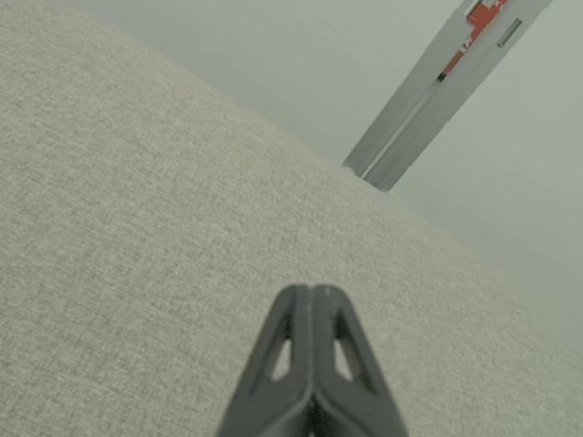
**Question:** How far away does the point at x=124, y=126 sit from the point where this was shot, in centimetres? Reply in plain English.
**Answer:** 33 centimeters.

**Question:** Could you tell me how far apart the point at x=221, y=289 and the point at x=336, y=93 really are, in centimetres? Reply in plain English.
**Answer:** The distance is about 53 centimeters.

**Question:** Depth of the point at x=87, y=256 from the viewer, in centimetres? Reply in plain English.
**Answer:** The point at x=87, y=256 sits about 24 centimeters away.

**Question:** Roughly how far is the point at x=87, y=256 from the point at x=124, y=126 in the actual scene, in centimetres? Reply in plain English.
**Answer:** That's roughly 11 centimeters.

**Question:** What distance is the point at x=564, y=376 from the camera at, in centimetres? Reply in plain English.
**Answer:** Its depth is about 39 centimeters.

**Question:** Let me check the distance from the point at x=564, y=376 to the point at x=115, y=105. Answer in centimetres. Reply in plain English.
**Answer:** It's about 33 centimeters.

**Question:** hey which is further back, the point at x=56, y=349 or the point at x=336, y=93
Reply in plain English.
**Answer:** It's the point at x=336, y=93.

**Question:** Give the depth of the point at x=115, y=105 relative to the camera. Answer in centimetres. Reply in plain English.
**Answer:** Roughly 34 centimeters.

